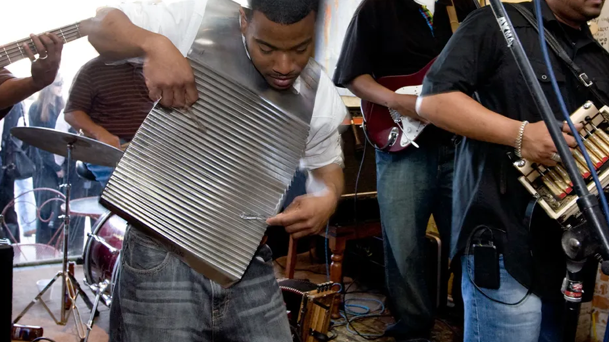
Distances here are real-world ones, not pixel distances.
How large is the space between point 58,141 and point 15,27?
3.72 meters

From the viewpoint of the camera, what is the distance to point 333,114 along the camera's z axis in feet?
6.62

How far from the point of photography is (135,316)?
1834 millimetres

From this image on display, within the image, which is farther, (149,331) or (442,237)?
(442,237)

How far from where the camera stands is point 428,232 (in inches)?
198

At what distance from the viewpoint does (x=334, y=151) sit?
2099mm

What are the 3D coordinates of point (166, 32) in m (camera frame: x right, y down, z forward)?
(-0.37, -0.37, 1.87)

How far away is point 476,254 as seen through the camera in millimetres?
2194

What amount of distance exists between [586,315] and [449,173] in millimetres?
1598

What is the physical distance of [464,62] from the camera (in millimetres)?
2204

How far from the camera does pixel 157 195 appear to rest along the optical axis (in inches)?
68.4

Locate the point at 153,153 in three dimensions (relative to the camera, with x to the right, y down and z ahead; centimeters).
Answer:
(-37, -4, 174)

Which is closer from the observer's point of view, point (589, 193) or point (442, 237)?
point (589, 193)

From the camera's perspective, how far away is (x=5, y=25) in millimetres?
6713

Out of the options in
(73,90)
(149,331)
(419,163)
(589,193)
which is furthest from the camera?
(73,90)

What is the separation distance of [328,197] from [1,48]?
138cm

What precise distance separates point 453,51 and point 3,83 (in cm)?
169

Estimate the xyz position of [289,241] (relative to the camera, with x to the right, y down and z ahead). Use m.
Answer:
(-0.10, 0.49, 4.86)

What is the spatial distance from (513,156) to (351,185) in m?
2.70

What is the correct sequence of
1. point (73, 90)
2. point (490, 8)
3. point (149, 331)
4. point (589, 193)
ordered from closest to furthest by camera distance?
point (589, 193)
point (149, 331)
point (490, 8)
point (73, 90)

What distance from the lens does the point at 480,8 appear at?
233 cm

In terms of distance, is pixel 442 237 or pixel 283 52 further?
pixel 442 237

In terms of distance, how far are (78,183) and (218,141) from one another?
584 centimetres
